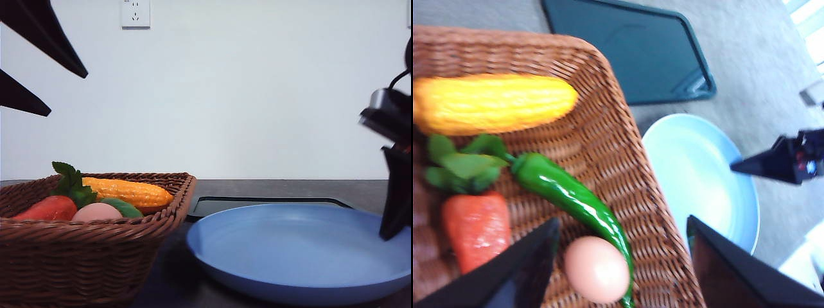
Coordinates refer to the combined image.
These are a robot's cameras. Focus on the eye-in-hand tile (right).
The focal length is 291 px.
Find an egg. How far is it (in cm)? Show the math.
Location: (597, 268)
Endpoints: (570, 244), (622, 296)
Apparent span = √((622 − 570)² + (296 − 244)²) = 74 px
True span ≈ 5.9 cm
Depth = focal length × true span ÷ apparent span = 291 × 5.9 ÷ 74 = 23.2 cm
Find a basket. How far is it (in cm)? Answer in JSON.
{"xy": [625, 161], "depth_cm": 27.8}
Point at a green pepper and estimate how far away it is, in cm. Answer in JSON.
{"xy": [574, 200], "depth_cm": 24.3}
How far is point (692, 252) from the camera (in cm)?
11.7
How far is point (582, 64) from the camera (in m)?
0.290
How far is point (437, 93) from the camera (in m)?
0.195
